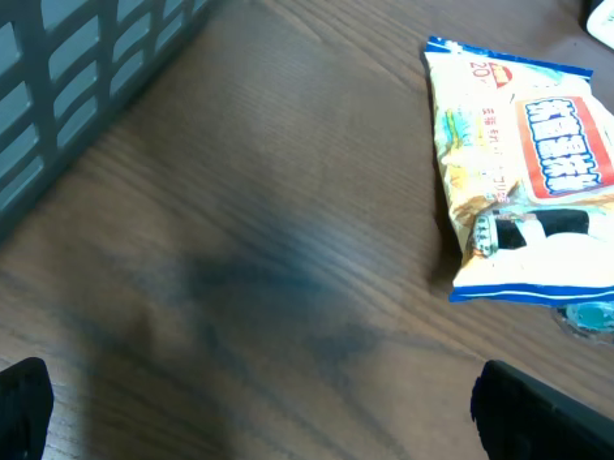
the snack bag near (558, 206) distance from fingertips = 0.213 meters
